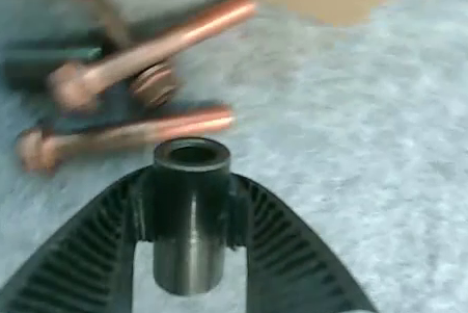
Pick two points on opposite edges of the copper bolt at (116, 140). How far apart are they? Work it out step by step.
Physical size ≈ 7.0 cm
Edge pixels: (17, 152), (223, 129)
Apparent size = √((223 - 17)² + (152 - 129)²) = 207 px
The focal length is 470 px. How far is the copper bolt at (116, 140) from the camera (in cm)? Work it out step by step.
Depth = focal length × physical size / apparent size = 470 × 7.0 / 207 = 15.9 cm
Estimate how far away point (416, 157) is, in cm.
17.1
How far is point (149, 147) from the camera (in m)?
0.172
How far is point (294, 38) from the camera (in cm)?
17.6
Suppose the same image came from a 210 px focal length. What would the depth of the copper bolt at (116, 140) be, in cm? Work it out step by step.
Depth = focal length × physical size / apparent size = 210 × 7.0 / 207 = 7.1 cm
